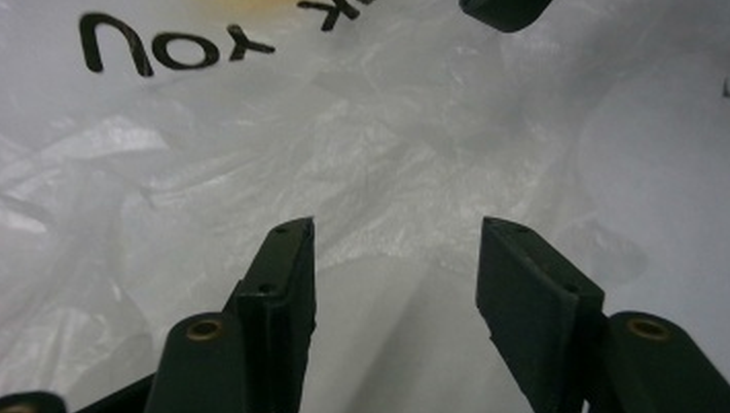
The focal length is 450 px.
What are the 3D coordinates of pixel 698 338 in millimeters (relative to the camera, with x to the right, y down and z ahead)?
(101, 40, 134)

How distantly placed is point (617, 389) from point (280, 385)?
0.05 meters

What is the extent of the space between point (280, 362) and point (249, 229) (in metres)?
0.11

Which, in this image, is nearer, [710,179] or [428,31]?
[710,179]

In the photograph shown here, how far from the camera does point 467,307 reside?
14.9 centimetres

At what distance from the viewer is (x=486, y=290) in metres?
0.10

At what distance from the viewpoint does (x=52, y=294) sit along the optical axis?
17.7 cm

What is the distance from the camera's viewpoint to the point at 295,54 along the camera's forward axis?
219 millimetres

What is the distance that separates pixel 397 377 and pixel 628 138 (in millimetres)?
124

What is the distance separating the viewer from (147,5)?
25.4cm

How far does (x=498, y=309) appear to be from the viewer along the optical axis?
0.09 meters

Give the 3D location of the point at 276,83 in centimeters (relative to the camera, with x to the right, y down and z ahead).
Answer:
(-4.2, -5.8, 21.3)

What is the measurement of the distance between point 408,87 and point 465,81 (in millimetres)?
25

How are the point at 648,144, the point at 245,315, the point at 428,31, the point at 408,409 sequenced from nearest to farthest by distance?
the point at 245,315 → the point at 408,409 → the point at 648,144 → the point at 428,31

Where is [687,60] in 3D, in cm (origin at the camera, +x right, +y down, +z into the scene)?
(13.1, -5.9, 18.3)

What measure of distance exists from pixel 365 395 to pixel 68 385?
0.354 feet

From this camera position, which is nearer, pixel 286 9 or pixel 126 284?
pixel 126 284

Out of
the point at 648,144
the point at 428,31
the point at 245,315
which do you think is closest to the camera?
the point at 245,315

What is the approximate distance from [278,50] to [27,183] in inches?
5.34

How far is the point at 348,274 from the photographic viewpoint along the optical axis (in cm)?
16.1

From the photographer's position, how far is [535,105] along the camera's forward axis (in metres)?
0.18

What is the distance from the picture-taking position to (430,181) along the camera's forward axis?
17.5cm
